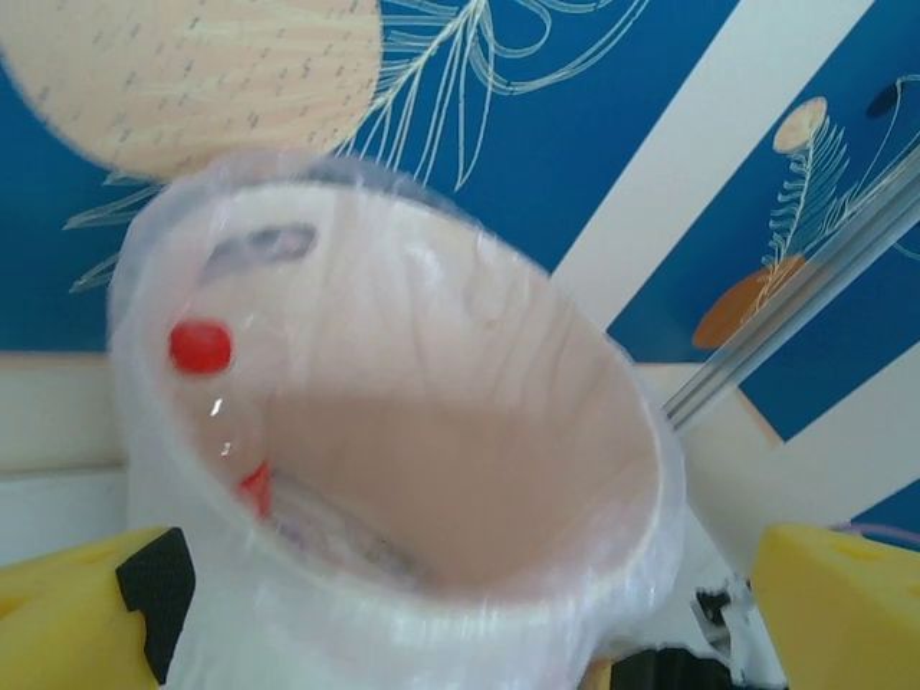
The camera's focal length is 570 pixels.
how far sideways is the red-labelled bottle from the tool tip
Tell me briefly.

142 millimetres to the left, roughly.

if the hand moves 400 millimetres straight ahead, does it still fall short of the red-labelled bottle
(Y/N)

N

